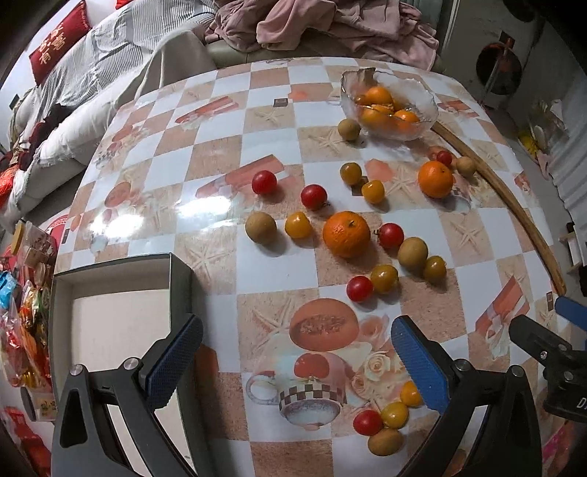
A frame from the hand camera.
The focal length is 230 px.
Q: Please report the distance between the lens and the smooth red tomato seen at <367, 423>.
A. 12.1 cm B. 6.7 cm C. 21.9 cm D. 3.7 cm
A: A
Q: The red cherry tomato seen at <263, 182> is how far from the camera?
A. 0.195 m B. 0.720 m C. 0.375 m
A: A
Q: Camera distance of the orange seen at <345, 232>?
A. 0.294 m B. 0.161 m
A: B
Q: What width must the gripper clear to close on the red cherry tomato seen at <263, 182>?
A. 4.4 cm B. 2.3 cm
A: B
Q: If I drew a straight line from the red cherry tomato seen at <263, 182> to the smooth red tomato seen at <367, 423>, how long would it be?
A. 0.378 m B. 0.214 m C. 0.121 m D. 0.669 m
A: B
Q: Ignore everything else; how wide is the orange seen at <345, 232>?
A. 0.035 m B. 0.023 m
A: A
